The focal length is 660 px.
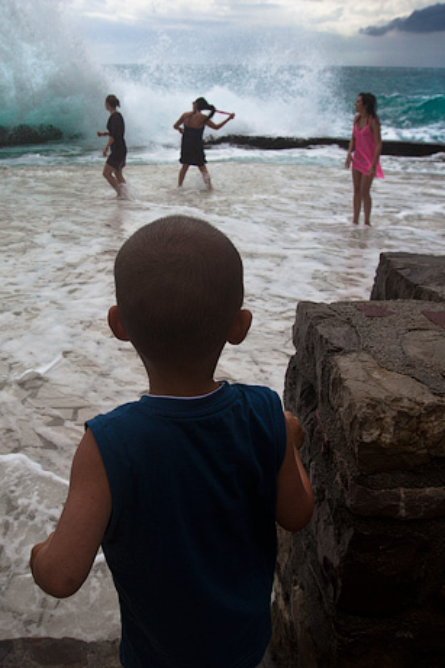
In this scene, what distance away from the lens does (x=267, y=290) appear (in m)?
5.84

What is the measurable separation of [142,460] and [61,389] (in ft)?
9.93

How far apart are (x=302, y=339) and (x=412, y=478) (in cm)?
62

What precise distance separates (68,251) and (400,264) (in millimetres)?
4986

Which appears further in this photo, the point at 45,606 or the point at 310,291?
the point at 310,291

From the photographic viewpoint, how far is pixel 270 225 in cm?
858

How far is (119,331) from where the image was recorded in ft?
3.69

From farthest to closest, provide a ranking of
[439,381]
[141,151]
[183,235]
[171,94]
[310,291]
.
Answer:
[171,94], [141,151], [310,291], [439,381], [183,235]

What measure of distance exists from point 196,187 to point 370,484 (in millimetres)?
10353

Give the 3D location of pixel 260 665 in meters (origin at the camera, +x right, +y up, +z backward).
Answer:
(0.11, -1.03, -2.13)

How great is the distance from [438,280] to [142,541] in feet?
5.27

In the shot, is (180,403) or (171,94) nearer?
(180,403)

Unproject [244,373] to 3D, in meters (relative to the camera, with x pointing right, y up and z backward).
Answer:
(0.12, -0.24, -4.17)

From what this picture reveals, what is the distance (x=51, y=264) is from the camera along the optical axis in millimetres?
6489

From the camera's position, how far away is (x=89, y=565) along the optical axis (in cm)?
101

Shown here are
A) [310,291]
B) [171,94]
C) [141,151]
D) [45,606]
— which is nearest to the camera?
[45,606]

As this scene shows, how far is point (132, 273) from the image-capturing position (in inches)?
39.3

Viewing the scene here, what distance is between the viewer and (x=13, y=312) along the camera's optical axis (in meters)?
5.14

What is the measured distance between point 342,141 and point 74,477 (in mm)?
17807

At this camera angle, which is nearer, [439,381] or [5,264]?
[439,381]

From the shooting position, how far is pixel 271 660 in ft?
6.90

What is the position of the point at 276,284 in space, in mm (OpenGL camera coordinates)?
(467, 454, -6031)

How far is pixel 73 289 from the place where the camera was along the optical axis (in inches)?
227
